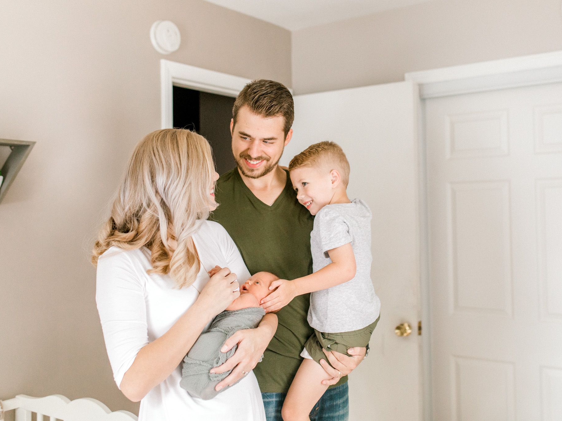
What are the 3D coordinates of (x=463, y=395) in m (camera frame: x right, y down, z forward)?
(0.98, 0.99, 2.54)

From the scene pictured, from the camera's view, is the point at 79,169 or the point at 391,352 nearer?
the point at 79,169

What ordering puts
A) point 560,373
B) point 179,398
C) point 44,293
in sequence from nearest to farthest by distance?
1. point 179,398
2. point 44,293
3. point 560,373

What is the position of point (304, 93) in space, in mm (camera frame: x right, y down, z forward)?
(145, -730, 2963)

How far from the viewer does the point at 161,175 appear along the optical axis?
1.09 m

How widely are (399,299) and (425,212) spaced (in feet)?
1.84

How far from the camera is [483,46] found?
2.37 meters

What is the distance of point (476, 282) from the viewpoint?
8.21 ft

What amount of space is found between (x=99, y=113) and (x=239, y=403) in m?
1.36

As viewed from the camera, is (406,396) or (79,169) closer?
(79,169)

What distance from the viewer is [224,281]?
110 cm

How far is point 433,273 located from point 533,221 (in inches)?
22.5

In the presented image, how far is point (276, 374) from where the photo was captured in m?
1.55

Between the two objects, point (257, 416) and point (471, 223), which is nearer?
point (257, 416)

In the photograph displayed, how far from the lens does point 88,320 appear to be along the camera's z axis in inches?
75.3

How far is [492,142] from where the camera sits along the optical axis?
2.45 m

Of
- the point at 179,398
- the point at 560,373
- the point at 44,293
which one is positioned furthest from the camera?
the point at 560,373

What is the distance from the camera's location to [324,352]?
1.47 m

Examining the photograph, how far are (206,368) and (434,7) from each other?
224 centimetres

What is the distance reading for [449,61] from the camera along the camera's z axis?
246cm

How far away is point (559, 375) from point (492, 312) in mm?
398

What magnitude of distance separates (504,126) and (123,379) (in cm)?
220

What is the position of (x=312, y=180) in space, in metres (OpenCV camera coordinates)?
(0.10, -0.10, 1.53)
